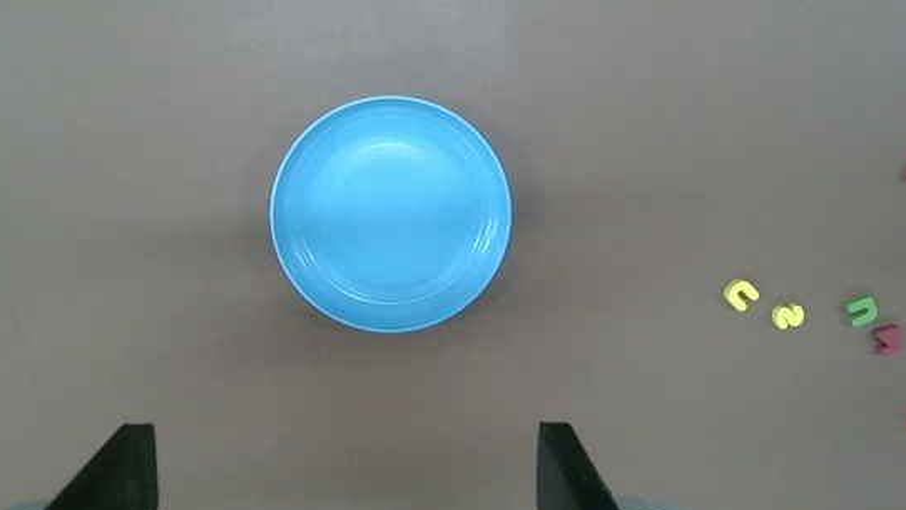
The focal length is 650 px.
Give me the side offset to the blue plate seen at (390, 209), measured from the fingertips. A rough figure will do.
1 cm right
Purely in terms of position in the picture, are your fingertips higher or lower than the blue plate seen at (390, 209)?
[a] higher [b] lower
b
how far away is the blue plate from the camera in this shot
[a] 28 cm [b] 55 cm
b
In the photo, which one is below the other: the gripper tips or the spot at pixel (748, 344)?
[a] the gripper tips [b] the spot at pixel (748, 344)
a
